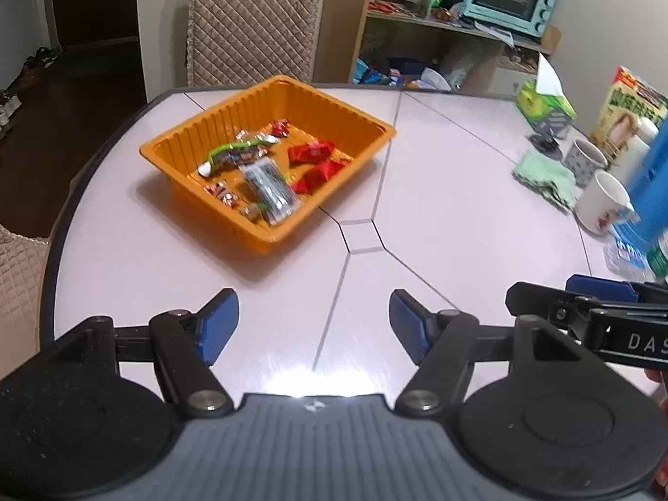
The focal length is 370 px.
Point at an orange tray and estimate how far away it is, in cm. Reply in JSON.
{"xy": [317, 117], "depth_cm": 54.8}
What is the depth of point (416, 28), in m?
1.448
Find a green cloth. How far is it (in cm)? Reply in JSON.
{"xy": [536, 172], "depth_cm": 56.6}
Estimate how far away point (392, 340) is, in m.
0.349
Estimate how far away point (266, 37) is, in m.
1.139
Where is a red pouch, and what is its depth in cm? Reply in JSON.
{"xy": [311, 152], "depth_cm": 50.0}
